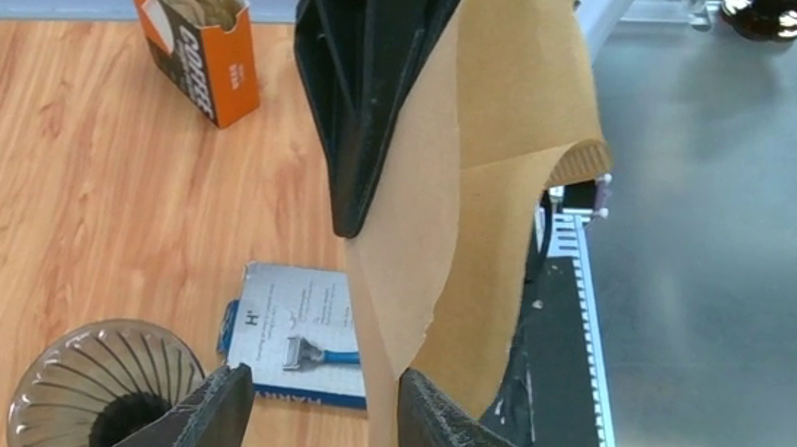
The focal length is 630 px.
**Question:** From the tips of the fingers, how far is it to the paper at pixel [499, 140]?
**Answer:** About 6.8 cm.

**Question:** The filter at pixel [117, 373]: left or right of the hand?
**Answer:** Left.

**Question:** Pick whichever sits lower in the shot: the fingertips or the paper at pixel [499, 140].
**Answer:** The fingertips.

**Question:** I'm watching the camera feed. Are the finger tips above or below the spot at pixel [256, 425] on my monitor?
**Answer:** Above.

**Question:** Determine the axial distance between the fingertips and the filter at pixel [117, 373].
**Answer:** About 12.9 cm.

